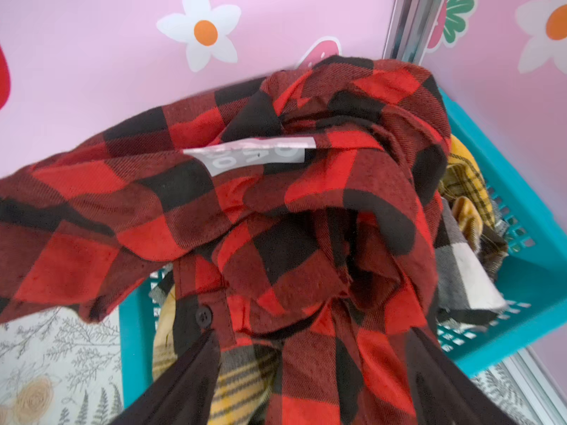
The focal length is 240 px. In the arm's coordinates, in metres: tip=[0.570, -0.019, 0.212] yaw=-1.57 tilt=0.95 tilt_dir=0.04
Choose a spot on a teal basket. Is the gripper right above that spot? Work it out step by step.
Teal basket: at (546, 281)
Where the gripper would land: (315, 342)
Error right in the image: about 0.192 m
Error up in the image: about 0.041 m
Image right, in the arm's axes = (cos(yaw), sin(yaw)) = (cos(-1.57), sin(-1.57)) = (0.001, -1.000)
Image up, in the arm's axes = (-sin(yaw), cos(yaw)) = (1.000, 0.001)
Move = error right * image right + error up * image up = 0.192 * (0.001, -1.000) + 0.041 * (1.000, 0.001) = (0.041, -0.192) m
Goal = tip + move = (0.570, -0.019) + (0.041, -0.192) = (0.611, -0.211) m
Length of the move = sqrt(0.041^2 + (-0.192)^2) = 0.196 m
Lined up (within 0.02 m)? 0.196 >= 0.02, so no
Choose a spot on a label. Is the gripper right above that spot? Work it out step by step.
Label: at (225, 157)
Where the gripper would land: (315, 342)
Error right in the image: about -0.049 m
Error up in the image: about 0.089 m
Image right, in the arm's axes = (cos(yaw), sin(yaw)) = (cos(-1.57), sin(-1.57)) = (0.001, -1.000)
Image up, in the arm's axes = (-sin(yaw), cos(yaw)) = (1.000, 0.001)
Move = error right * image right + error up * image up = -0.049 * (0.001, -1.000) + 0.089 * (1.000, 0.001) = (0.089, 0.049) m
Goal = tip + move = (0.570, -0.019) + (0.089, 0.049) = (0.659, 0.030) m
Length of the move = sqrt(0.089^2 + 0.049^2) = 0.102 m
Lined up (within 0.02 m)? 0.102 >= 0.02, so no
